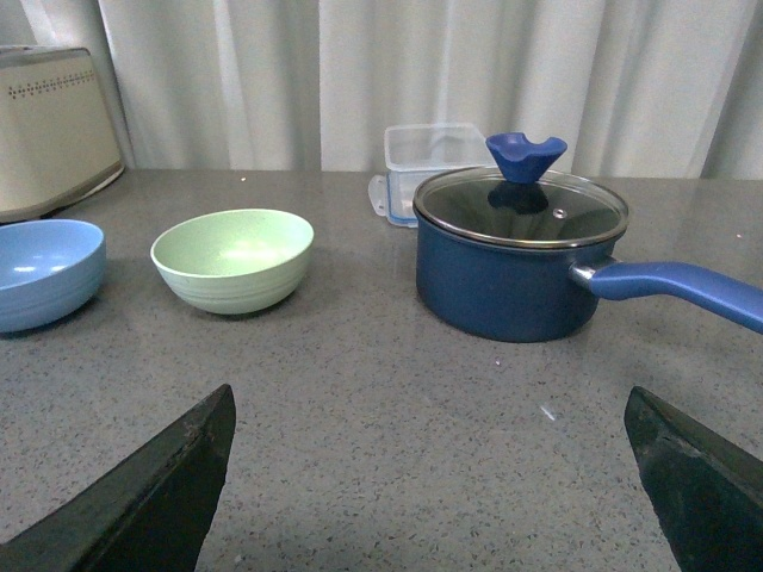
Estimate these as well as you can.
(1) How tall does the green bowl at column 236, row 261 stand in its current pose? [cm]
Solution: around 5.7 cm
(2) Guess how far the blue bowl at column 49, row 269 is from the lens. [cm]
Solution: around 44.2 cm
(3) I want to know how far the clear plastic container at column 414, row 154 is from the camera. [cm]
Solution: around 74.0 cm
